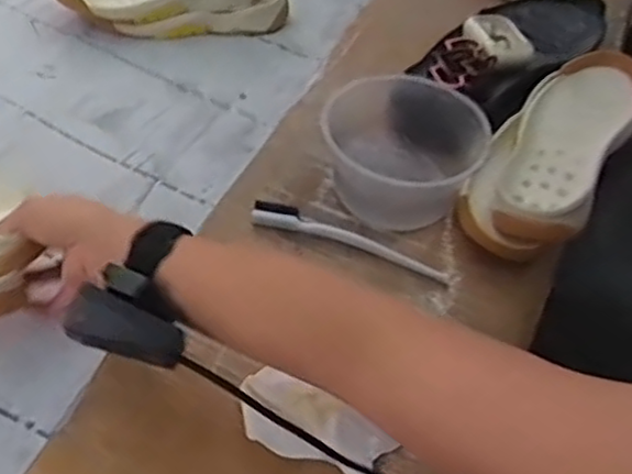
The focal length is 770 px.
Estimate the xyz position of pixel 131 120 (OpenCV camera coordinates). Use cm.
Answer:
(-18.4, -11.6, 76.5)

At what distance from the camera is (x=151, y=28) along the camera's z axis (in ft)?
2.85

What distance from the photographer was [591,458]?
353 millimetres

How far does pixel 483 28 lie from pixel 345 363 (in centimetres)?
47.7

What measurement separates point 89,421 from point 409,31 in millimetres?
608

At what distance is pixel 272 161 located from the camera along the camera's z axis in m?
0.69

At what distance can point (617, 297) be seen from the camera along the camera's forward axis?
48.37 inches

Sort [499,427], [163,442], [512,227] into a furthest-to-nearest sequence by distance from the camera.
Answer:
[512,227] > [163,442] > [499,427]

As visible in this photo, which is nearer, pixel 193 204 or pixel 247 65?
pixel 193 204

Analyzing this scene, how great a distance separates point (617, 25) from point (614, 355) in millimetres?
575

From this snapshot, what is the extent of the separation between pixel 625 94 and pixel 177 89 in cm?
44.8

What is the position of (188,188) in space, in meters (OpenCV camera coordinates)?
(-0.120, -0.045, 0.722)

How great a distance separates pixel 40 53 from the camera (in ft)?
2.72

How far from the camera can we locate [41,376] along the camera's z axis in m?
0.57

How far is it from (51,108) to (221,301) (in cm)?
41.3

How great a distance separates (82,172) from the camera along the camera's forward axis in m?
0.73

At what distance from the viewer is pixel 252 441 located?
51.1cm

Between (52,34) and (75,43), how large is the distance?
32mm

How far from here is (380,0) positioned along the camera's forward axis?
91.0 cm

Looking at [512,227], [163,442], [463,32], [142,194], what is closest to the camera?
[163,442]

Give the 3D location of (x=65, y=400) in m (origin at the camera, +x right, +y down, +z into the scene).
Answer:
(-0.181, 0.119, 0.555)

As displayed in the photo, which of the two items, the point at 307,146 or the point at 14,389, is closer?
the point at 14,389

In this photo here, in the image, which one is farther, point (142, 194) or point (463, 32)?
point (463, 32)
